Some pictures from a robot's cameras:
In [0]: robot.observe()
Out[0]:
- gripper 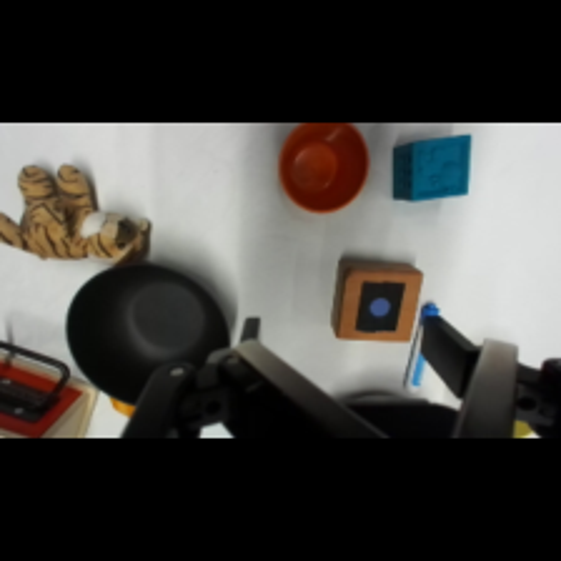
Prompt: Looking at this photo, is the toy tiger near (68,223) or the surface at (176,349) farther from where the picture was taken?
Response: the surface at (176,349)

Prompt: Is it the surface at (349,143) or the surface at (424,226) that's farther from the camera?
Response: the surface at (424,226)

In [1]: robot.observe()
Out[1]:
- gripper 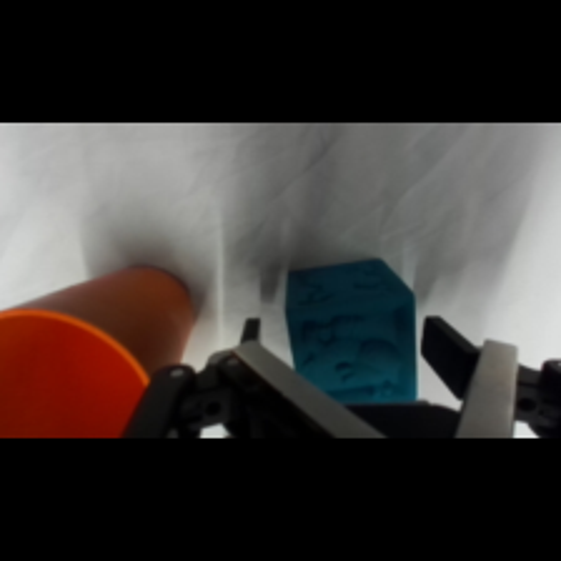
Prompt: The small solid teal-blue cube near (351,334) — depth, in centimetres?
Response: 13.2 cm

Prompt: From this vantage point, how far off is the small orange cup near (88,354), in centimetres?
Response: 17.0 cm

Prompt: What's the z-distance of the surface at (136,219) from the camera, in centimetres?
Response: 17.0 cm

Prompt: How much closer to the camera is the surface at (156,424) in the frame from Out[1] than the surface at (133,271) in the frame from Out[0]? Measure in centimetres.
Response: 25.8 cm

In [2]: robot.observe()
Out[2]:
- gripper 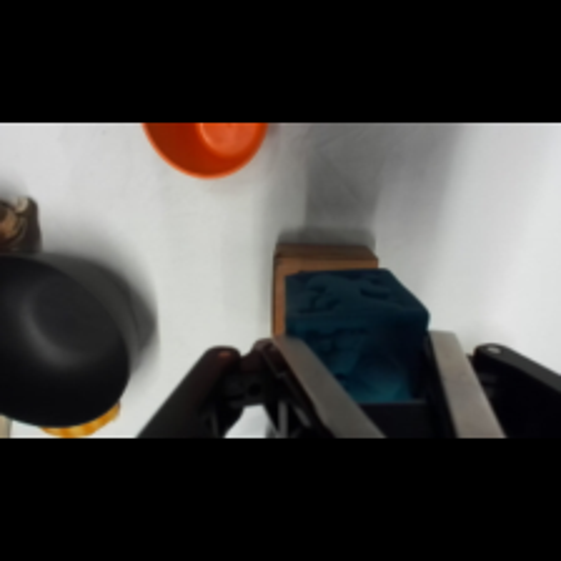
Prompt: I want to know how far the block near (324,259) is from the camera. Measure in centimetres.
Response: 25.0 cm

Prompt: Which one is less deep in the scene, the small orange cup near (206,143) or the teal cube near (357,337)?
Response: the teal cube

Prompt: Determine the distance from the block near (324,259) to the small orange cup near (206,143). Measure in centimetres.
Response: 13.9 cm

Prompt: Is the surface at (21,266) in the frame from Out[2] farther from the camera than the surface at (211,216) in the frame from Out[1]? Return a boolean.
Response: true

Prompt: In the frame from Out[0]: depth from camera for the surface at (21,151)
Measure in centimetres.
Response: 33.3 cm

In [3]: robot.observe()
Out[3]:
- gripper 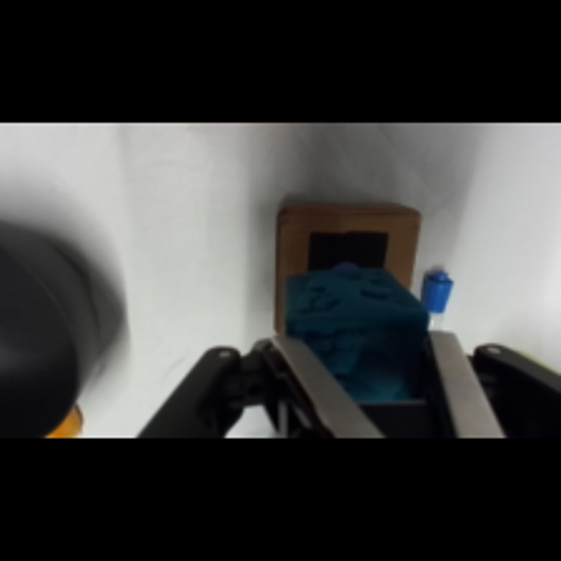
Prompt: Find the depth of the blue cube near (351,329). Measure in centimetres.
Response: 11.7 cm

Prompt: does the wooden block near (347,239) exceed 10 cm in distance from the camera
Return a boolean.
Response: true

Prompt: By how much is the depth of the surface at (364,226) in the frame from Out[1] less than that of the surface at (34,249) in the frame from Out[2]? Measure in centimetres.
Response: 13.1 cm

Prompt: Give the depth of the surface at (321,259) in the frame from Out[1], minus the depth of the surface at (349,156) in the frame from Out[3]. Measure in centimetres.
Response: -3.3 cm

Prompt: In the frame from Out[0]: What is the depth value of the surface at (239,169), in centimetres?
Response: 33.9 cm

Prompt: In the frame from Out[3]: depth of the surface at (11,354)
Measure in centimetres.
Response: 25.8 cm

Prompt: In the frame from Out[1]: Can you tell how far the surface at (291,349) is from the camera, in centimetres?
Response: 13.6 cm

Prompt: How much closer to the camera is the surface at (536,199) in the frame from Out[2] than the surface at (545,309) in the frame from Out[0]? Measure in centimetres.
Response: 12.7 cm

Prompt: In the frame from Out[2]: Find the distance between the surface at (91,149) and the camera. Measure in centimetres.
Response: 26.5 cm

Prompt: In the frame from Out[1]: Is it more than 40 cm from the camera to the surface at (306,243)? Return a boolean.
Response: false

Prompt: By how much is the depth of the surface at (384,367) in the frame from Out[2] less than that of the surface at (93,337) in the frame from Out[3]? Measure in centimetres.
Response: 9.5 cm

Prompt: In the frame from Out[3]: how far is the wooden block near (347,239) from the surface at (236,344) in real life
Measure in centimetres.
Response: 13.1 cm

